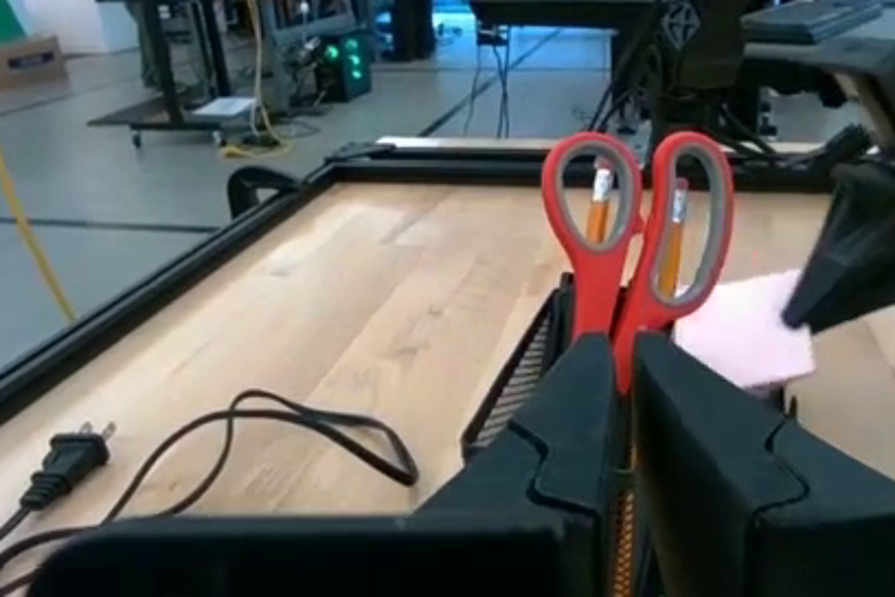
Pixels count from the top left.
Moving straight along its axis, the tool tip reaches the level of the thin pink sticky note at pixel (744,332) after 20 cm.
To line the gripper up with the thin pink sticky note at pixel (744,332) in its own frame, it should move 8 cm right and 10 cm down.
